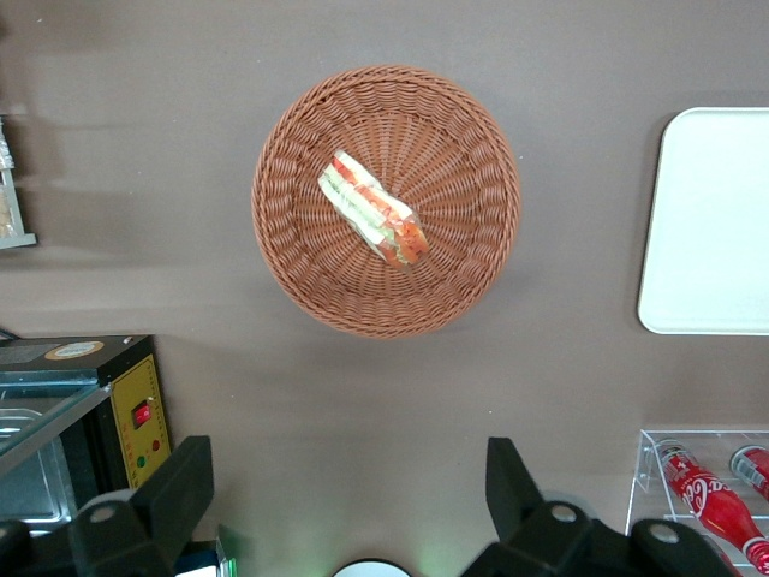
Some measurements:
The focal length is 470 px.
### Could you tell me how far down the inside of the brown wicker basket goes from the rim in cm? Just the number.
4.9

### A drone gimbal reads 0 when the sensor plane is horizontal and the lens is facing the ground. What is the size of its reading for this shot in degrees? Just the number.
14

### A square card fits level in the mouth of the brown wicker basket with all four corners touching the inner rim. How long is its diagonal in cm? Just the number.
27.5

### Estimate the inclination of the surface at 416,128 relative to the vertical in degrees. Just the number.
87

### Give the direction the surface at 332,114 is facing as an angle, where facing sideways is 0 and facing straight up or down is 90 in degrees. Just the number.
34

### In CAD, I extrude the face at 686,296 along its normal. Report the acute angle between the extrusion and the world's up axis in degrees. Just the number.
1

